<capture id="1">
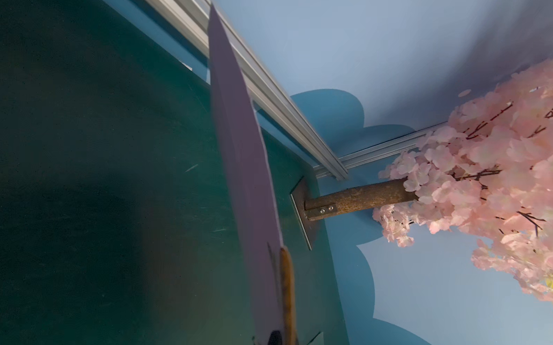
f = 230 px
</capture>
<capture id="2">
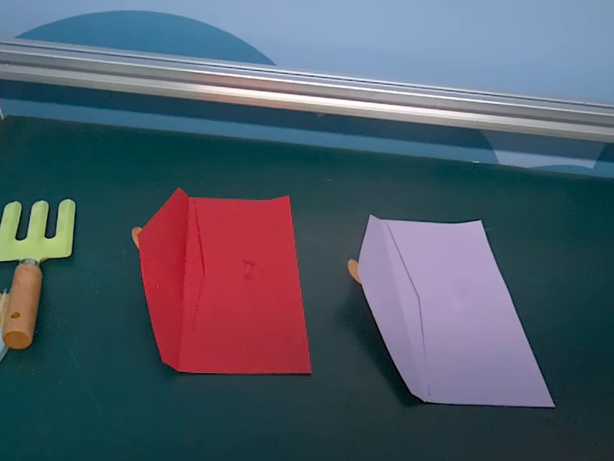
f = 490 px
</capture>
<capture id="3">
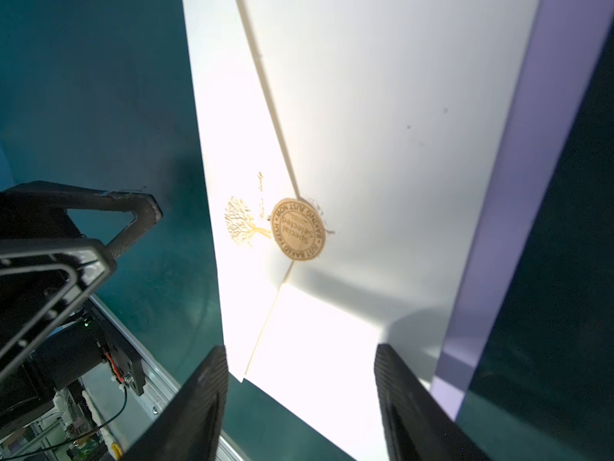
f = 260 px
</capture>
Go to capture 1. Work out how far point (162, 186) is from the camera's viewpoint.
roughly 22.6 centimetres
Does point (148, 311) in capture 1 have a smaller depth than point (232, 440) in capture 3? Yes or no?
yes
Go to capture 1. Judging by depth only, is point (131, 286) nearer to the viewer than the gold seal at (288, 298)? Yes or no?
no
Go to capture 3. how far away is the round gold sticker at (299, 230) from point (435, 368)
roughly 6.8 centimetres
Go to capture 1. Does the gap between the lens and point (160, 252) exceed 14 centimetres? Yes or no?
yes
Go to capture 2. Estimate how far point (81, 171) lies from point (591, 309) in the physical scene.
roughly 53.5 centimetres
